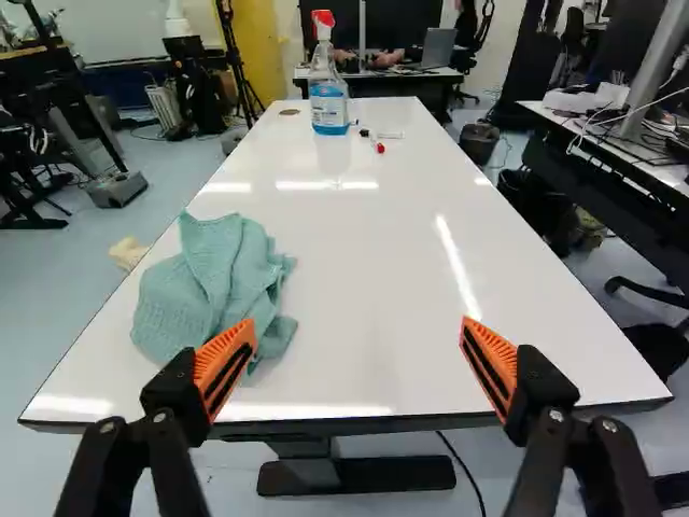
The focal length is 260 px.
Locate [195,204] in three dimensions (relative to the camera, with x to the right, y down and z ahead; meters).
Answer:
(-0.288, -0.116, 0.462)

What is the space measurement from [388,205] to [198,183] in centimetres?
230.0

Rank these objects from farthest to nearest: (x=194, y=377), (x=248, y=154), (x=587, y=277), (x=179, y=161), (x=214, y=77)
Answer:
1. (x=214, y=77)
2. (x=179, y=161)
3. (x=587, y=277)
4. (x=248, y=154)
5. (x=194, y=377)

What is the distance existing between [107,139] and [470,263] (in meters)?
2.641

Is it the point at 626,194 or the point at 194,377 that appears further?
the point at 626,194

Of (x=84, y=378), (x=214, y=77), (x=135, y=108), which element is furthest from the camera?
(x=135, y=108)

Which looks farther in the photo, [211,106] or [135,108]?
[135,108]

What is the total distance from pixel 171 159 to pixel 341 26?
2.063 m

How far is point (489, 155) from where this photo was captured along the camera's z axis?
6.528 ft

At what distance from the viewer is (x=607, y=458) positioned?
0.089 meters

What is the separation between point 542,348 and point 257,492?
0.876 m

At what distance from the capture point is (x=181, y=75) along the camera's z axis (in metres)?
2.673

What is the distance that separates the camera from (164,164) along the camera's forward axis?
2.526 m

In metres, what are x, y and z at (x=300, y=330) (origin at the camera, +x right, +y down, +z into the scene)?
(-0.058, 0.065, 0.273)

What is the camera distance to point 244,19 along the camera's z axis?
3131 mm

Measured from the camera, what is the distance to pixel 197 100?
288.0 centimetres

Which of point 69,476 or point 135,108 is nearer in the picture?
point 69,476

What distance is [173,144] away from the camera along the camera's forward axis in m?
2.923

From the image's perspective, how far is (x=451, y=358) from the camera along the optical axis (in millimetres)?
254

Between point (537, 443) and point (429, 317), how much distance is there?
19.5 cm

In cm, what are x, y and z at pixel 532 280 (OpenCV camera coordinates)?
(23.0, 1.5, 33.5)

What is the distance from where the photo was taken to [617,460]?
0.087 meters

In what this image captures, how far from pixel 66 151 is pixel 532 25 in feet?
15.242
